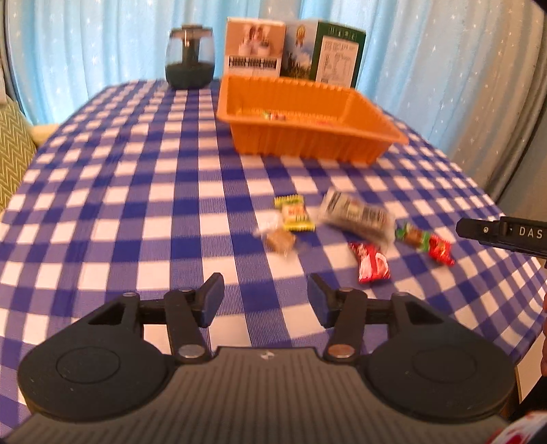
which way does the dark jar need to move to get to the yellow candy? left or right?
Right.

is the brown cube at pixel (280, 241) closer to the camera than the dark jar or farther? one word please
Closer.

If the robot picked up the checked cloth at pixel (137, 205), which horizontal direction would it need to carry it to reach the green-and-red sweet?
Right.

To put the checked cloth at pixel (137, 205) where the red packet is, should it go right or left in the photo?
Right.

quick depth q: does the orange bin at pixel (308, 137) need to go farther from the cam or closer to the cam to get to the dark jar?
Farther.

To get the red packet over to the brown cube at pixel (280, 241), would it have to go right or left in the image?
Left.

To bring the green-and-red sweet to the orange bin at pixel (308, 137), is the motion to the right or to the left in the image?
Left.

